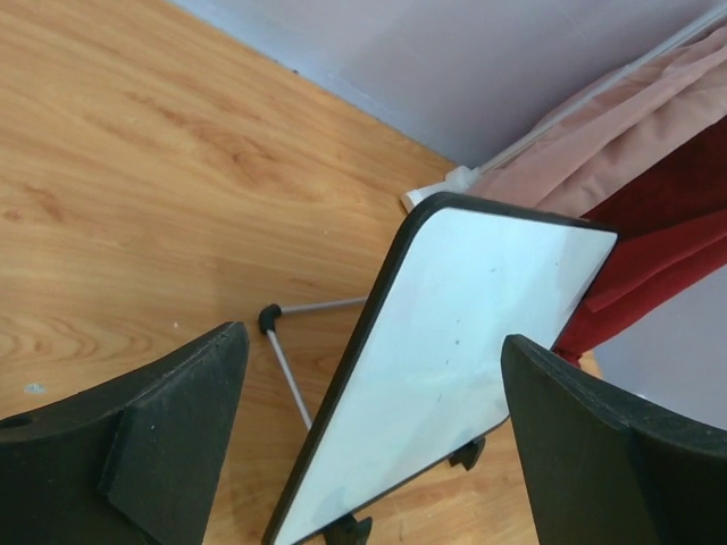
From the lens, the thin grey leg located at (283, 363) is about 0.341 m away.
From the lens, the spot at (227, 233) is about 0.364 m away.
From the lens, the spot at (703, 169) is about 0.457 m away.
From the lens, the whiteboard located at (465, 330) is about 0.272 m away.
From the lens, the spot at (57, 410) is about 0.082 m away.
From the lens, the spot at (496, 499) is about 0.453 m away.
